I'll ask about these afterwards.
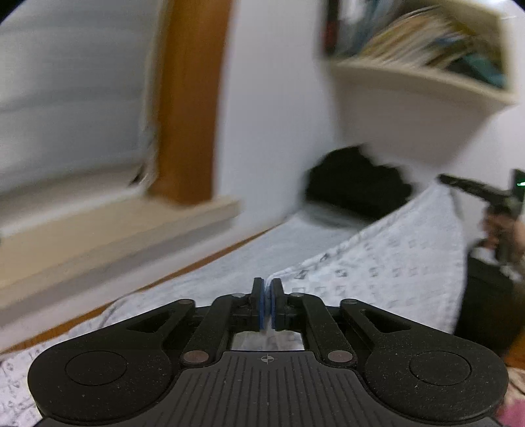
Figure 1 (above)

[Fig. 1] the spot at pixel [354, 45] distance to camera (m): 0.489
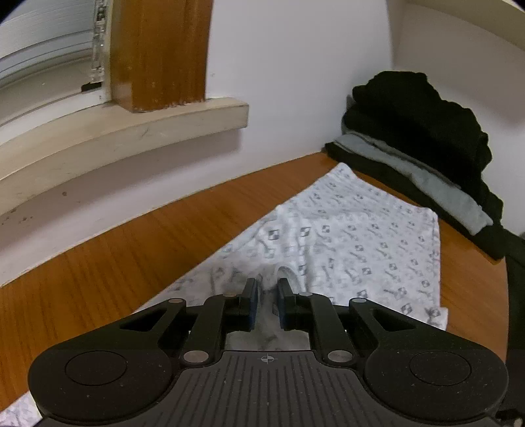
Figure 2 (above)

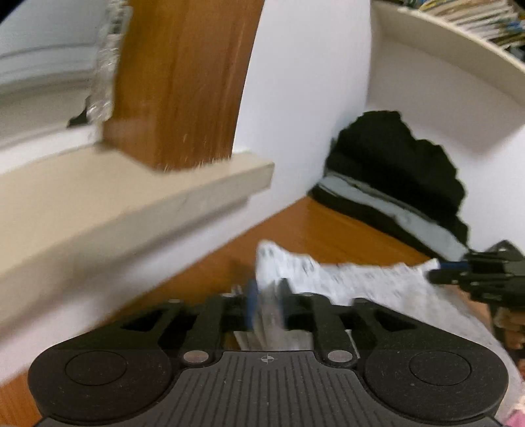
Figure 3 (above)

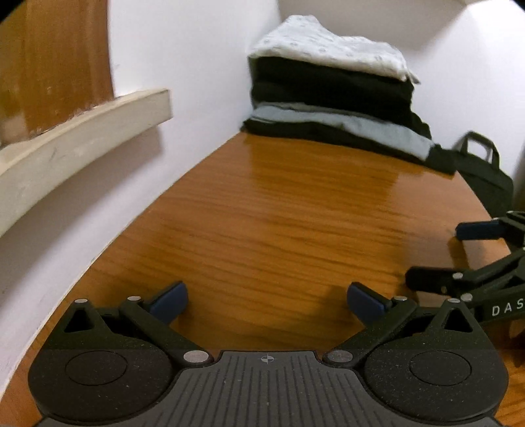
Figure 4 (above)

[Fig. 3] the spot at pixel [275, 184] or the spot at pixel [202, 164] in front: spot at pixel [202, 164]
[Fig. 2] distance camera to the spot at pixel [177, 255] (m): 0.208
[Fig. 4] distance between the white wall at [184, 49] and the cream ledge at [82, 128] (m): 0.175
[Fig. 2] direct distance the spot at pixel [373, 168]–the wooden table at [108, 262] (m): 0.407
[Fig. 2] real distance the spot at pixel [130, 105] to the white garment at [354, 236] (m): 0.259
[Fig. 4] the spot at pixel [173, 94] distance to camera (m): 0.216
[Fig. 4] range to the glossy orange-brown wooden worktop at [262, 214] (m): 0.212
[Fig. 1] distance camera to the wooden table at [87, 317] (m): 0.250
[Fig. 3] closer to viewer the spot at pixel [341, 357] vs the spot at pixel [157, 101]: spot at pixel [341, 357]
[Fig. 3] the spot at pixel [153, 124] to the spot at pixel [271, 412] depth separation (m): 0.109
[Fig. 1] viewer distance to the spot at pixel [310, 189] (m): 0.659
